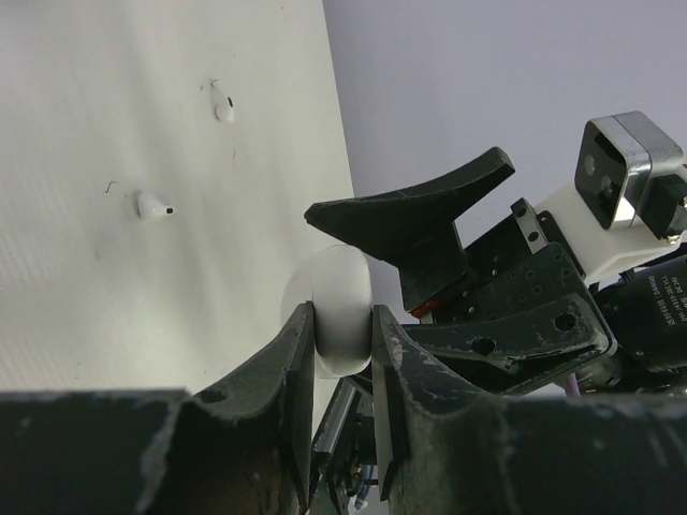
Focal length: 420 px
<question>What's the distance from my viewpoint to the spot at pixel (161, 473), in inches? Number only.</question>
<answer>1.3</answer>
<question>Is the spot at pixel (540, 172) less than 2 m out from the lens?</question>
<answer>Yes</answer>
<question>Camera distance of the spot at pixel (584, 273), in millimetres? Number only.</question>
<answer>196</answer>
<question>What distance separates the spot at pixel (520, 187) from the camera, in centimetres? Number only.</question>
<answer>70.9</answer>
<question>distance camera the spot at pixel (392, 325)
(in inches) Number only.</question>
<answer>4.7</answer>
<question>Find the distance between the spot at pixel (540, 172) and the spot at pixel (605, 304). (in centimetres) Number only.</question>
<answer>51.6</answer>
